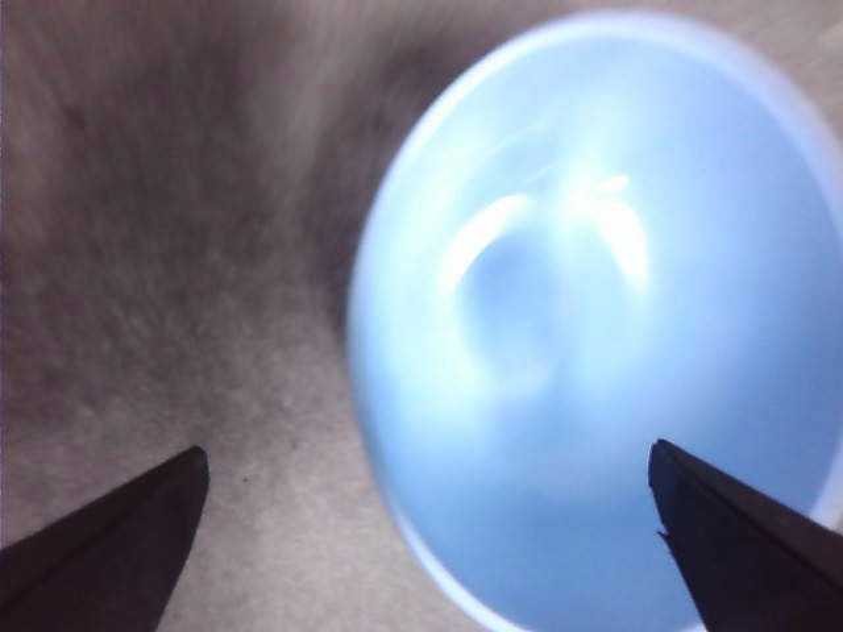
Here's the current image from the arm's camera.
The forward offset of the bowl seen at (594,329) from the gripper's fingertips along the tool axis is 6.6cm.
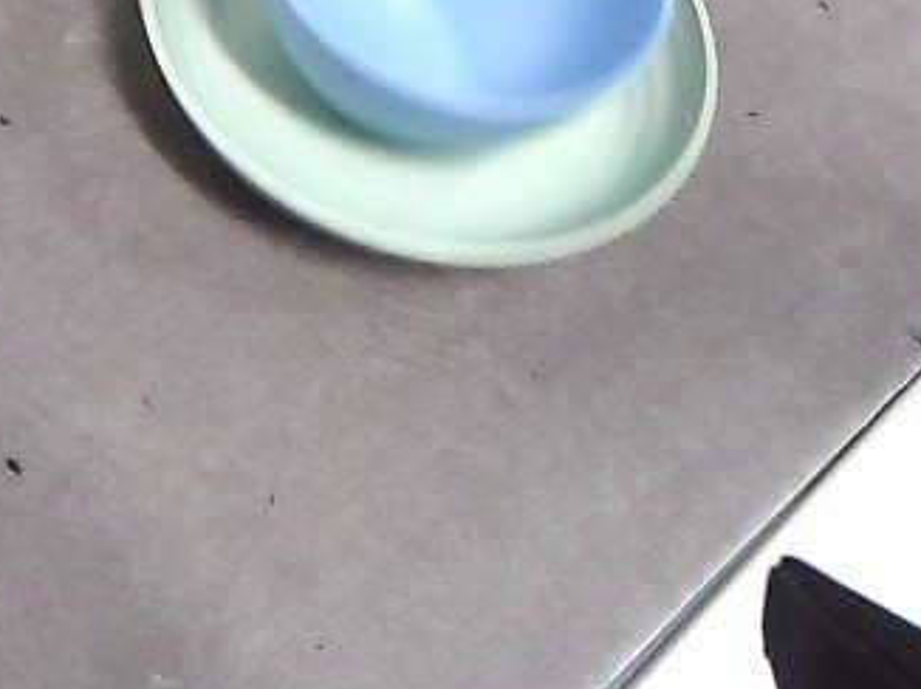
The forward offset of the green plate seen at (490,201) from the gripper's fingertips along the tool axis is 31.9cm.
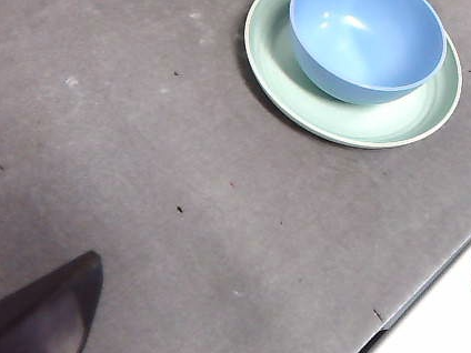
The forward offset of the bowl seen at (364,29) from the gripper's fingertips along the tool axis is 37.8cm.
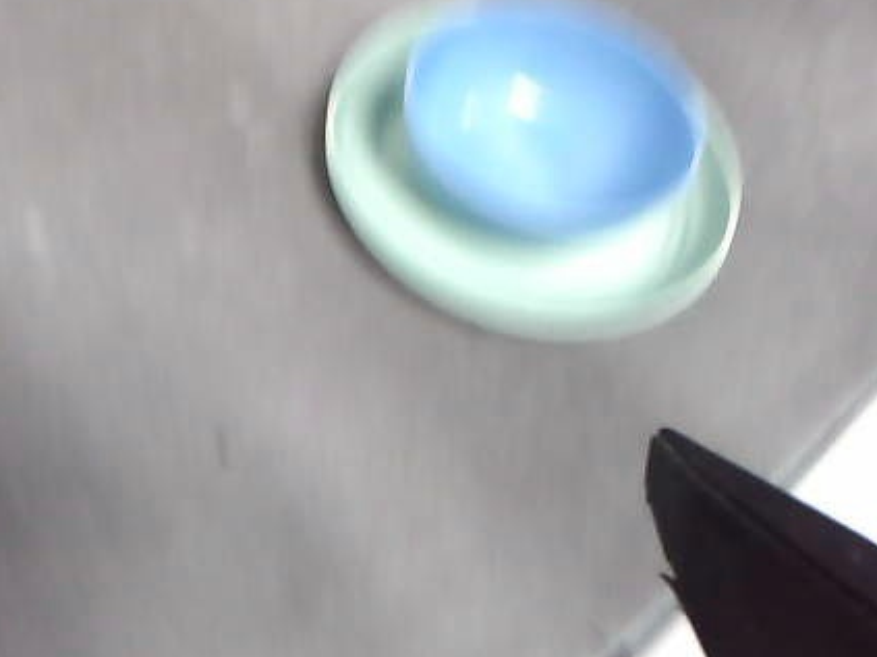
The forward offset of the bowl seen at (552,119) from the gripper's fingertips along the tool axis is 36.3cm.
